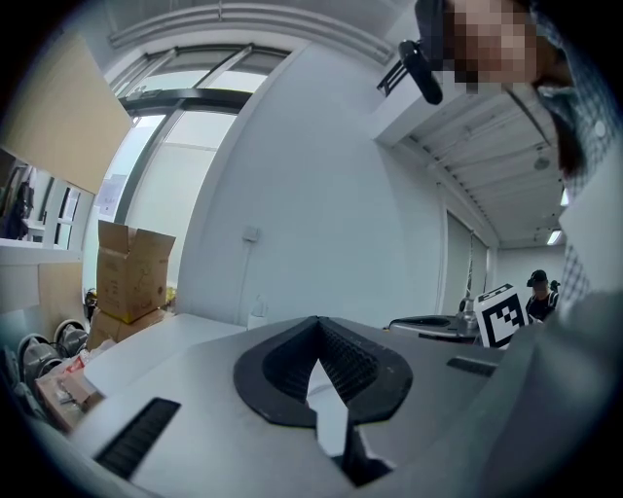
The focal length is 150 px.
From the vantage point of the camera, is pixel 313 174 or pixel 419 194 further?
pixel 419 194

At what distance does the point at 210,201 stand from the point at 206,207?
41mm

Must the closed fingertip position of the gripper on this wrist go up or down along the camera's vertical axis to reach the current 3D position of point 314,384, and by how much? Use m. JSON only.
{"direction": "down", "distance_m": 0.346}

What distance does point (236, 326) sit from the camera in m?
0.638

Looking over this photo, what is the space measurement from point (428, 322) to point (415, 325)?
0.082ft

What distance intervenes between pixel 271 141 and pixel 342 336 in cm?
114.4

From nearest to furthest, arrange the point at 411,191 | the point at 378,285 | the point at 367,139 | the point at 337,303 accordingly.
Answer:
the point at 337,303 → the point at 378,285 → the point at 367,139 → the point at 411,191

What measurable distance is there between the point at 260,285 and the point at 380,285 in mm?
846

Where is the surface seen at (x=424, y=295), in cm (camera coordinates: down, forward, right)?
(47.2, 123.2, 112.7)

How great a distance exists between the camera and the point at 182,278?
2.091 feet

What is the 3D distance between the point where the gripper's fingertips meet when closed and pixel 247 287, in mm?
767

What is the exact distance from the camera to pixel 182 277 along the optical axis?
2.092ft

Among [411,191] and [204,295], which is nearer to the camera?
[204,295]

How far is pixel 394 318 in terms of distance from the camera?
107.6 centimetres

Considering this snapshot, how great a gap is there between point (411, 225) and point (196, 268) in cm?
167.2

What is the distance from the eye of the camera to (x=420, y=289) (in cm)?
120.6

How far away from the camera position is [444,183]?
1468mm

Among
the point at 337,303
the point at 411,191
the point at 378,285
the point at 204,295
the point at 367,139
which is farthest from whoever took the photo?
the point at 411,191

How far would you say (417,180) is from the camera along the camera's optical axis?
132.5 centimetres

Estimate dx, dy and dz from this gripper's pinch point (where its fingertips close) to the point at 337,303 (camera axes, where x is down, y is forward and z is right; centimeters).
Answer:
(31.0, 80.7, 15.2)

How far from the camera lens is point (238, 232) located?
2.518ft

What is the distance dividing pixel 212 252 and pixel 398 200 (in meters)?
1.465

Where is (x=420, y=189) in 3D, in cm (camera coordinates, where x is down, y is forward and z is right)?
(-64.6, 132.6, 116.4)

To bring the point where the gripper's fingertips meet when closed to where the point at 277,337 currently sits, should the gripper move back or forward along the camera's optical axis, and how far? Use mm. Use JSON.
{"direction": "back", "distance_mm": 31}

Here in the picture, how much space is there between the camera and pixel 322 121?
3.263ft

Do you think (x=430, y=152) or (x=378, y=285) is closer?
(x=378, y=285)

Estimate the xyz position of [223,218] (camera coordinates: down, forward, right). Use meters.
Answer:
(-0.170, 0.746, -0.504)
